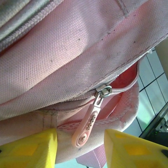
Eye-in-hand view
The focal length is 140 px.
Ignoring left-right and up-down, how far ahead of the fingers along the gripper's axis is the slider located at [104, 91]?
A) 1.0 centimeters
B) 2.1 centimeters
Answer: A)
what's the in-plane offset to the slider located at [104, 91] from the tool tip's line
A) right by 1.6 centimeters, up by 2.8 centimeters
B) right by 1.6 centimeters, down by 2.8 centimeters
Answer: A)
